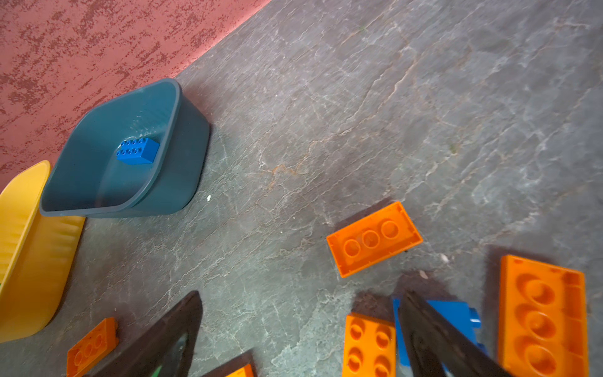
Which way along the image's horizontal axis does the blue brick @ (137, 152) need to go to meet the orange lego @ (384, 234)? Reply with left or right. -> Right.
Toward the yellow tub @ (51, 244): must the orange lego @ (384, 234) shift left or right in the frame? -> Left.
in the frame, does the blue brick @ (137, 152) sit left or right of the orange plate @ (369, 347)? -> Left.
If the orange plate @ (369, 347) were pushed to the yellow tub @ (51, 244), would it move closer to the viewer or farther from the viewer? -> Farther.
